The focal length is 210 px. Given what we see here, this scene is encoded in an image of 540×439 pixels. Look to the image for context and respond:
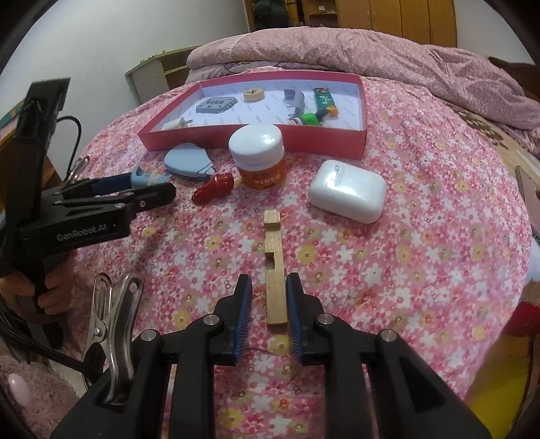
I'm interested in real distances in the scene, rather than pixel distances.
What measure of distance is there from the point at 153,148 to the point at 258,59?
0.691m

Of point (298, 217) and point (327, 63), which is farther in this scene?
point (327, 63)

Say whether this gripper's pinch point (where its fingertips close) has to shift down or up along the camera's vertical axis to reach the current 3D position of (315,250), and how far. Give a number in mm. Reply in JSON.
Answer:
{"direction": "up", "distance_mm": 21}

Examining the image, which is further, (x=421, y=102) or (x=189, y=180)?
(x=421, y=102)

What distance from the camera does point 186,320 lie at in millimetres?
120

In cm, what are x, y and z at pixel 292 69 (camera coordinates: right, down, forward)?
(8.3, -60.5, 62.7)

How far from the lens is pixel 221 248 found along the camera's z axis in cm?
14.7

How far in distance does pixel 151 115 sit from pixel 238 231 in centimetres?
36.8

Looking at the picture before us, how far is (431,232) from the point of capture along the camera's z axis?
12.0 centimetres

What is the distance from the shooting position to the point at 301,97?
22.3cm

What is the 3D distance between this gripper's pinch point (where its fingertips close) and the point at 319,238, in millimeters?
45

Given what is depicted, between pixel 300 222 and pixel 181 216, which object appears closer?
pixel 300 222

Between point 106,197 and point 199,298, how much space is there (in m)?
0.097

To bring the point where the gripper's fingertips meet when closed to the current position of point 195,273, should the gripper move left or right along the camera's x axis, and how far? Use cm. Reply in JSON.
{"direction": "left", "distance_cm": 5.4}

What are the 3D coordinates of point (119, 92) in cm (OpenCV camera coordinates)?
(-116.8, -104.4, 102.5)

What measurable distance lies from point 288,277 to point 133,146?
1.090 feet

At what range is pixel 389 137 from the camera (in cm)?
18.3

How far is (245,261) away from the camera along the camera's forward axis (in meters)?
0.140

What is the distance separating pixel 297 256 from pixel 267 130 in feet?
0.310

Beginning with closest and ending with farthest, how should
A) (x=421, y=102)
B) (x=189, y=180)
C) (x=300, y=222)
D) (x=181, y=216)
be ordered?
1. (x=300, y=222)
2. (x=181, y=216)
3. (x=189, y=180)
4. (x=421, y=102)

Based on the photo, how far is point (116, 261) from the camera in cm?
15.4

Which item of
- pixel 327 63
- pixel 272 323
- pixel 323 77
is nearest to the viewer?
pixel 272 323

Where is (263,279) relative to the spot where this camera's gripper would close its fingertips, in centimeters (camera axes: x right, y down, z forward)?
(-0.6, -0.3, 0.2)

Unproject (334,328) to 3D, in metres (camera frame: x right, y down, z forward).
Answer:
(0.025, 0.039, 0.071)

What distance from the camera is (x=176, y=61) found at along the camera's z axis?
3.544 feet

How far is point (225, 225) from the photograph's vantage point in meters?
0.158

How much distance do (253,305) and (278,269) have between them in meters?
0.028
